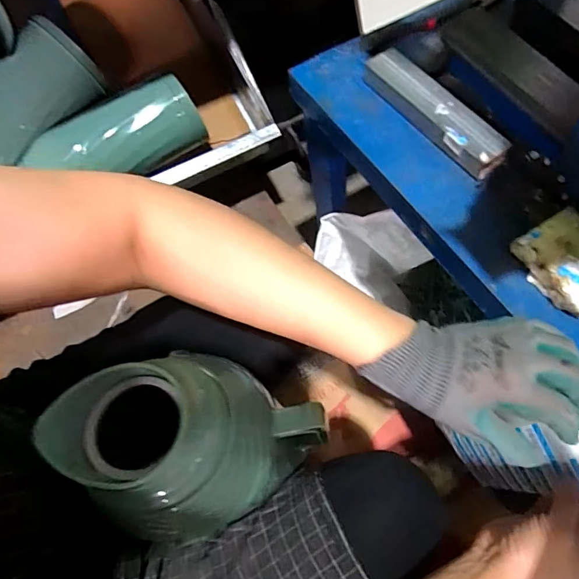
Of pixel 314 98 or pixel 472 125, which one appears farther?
pixel 314 98

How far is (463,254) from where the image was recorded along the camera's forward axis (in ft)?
1.426

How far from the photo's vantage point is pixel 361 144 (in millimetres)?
524

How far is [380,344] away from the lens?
317 millimetres

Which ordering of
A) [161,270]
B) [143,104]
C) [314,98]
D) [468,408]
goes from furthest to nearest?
[143,104]
[314,98]
[161,270]
[468,408]

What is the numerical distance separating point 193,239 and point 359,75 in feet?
1.149

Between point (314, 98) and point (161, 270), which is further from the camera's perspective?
point (314, 98)

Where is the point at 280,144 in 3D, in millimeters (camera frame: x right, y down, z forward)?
(-10, -404, 1235)

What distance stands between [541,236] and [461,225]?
83 mm

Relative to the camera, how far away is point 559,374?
27.9 centimetres

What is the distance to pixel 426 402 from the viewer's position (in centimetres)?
30.6

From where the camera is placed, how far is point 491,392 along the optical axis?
280 millimetres

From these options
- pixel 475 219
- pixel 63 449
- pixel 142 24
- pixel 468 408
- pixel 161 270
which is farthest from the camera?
pixel 142 24

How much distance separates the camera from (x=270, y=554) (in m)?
0.366

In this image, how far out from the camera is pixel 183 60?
1.105 meters

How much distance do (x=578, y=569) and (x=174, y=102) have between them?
3.261 ft

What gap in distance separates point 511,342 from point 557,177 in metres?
0.252

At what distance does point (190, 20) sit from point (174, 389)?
94.4 centimetres

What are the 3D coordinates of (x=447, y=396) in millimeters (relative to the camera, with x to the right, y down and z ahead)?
(118, 79, 296)

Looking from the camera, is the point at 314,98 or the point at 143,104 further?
the point at 143,104

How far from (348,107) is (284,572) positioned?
0.509 meters

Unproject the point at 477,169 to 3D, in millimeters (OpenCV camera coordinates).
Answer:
(213, -135, 456)

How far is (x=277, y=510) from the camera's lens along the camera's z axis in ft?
1.294
